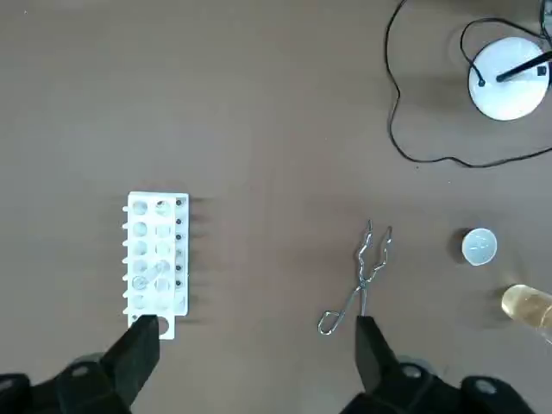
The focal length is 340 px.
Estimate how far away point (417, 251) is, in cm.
61.7
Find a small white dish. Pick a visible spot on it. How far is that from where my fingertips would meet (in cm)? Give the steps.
Where the fingertips would meet: at (259, 320), depth: about 15.6 cm
Small white dish: at (479, 245), depth: about 60.0 cm
Forward = object depth - fingertip depth = 60.0 - 15.6 = 44.4 cm
Right of the fingertips: about 37.4 cm
Down from the fingertips: about 1.0 cm
Straight-line distance = sqrt(forward^2 + right^2 + down^2) = sqrt(44.4^2 + 37.4^2 + 1.0^2) = 58.1 cm
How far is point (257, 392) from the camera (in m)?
0.63
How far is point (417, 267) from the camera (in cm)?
62.1
